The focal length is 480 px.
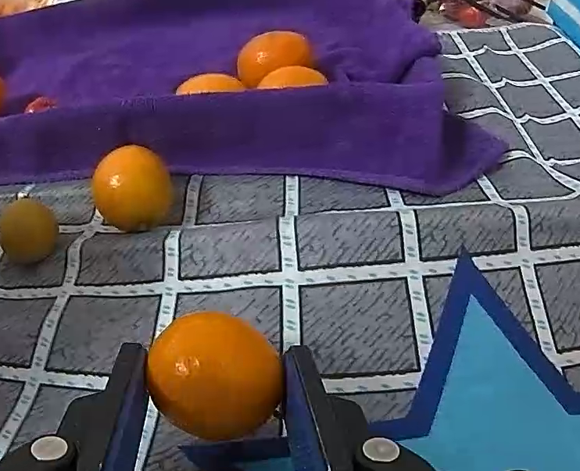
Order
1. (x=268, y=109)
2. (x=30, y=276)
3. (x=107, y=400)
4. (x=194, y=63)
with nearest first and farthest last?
(x=107, y=400) → (x=30, y=276) → (x=268, y=109) → (x=194, y=63)

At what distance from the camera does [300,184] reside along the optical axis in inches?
8.12

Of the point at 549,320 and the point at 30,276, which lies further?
the point at 30,276

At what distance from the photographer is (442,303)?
0.155 metres

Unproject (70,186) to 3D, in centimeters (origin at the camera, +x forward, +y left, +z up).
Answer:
(21.0, 10.3, 2.4)

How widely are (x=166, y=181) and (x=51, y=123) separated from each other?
6.8cm

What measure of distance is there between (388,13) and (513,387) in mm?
224

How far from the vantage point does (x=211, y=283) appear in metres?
0.166

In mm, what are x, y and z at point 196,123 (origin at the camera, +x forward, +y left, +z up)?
(199, 39, 48)

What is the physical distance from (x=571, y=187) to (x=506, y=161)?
35mm

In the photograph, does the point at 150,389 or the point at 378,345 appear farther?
the point at 378,345

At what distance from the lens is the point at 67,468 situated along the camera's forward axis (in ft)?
0.216

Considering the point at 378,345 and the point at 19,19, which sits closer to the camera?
the point at 378,345

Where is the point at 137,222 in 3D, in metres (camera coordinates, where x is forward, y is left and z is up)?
(0.181, 0.059, 0.005)

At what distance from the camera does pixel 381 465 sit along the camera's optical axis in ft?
0.238

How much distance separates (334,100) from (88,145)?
0.111 m

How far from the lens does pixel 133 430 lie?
0.087 m

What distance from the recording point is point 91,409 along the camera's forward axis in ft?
0.268

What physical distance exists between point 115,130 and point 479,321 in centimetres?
16.6

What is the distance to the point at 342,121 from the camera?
0.644 ft

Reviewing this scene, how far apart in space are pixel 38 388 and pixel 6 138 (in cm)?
12.9

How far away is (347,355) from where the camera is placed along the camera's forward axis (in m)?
0.145

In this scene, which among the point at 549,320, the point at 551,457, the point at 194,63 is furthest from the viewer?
the point at 194,63
